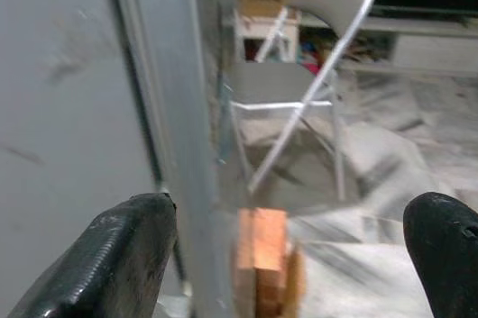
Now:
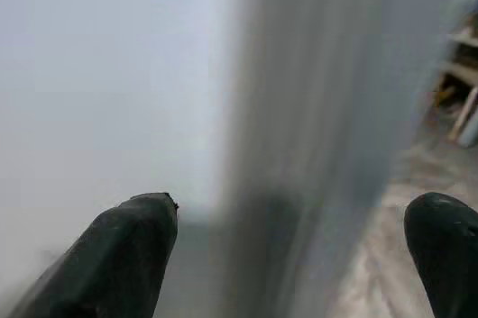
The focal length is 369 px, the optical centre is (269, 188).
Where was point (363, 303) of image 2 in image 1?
hidden
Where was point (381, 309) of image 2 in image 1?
out of view
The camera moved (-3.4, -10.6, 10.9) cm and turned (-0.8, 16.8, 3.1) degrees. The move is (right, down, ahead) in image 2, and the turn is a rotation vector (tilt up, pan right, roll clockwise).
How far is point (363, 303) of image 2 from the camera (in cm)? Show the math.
Same point in image 1: hidden, so can't triangulate
Estimated depth ≈ 99.5 cm
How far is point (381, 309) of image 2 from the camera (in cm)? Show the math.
Same point in image 1: out of view, so can't triangulate
Estimated depth ≈ 99.0 cm
